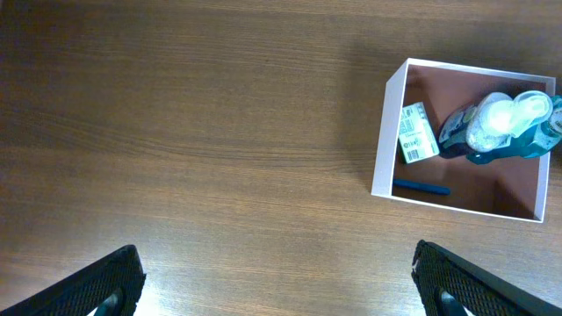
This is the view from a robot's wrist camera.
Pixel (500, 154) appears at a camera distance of 384 mm.
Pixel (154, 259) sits 467 mm from the camera.
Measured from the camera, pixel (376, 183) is 435 mm away.
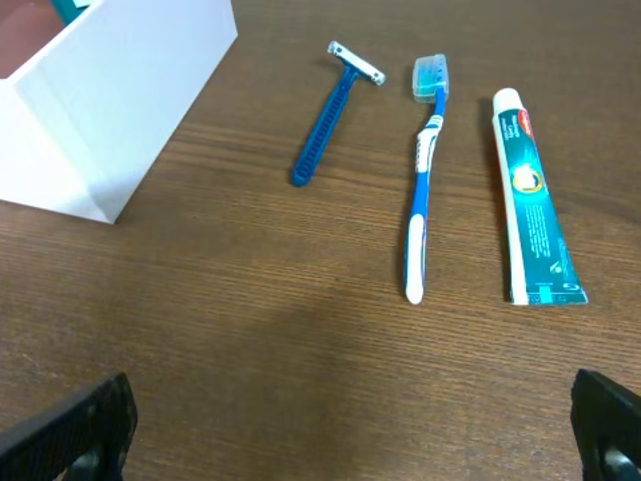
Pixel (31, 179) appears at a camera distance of 227 mm.
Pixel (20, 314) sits 218 mm from the camera.
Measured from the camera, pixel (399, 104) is 295 mm away.
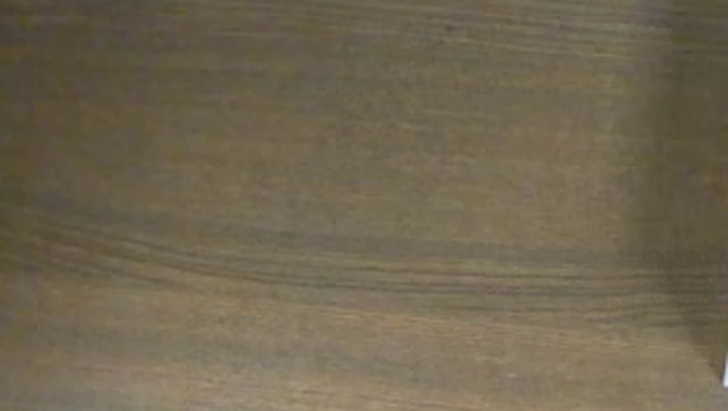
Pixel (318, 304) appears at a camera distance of 485 mm.
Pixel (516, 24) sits 496 mm from the camera.
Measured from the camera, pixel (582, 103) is 475 mm away.
